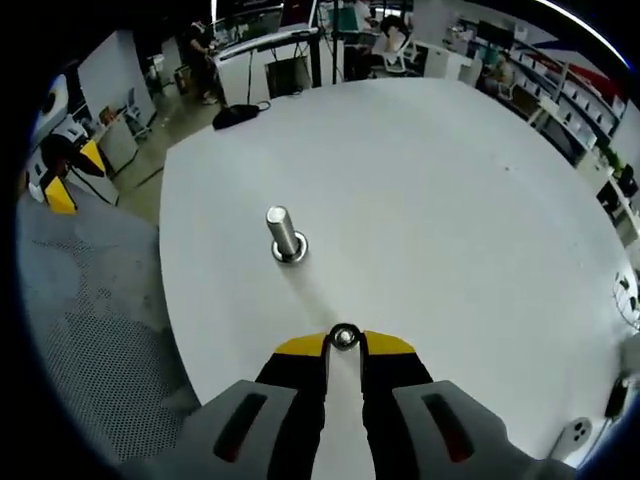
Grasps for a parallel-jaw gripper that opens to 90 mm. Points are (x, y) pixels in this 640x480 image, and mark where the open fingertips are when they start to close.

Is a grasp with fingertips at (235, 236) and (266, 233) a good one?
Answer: No

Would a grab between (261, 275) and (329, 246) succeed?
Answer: No

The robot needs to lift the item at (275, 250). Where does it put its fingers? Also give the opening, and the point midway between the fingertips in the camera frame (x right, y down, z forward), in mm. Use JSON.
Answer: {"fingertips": [[262, 243], [305, 226]], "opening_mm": 41, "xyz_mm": [-46, -4, 184]}

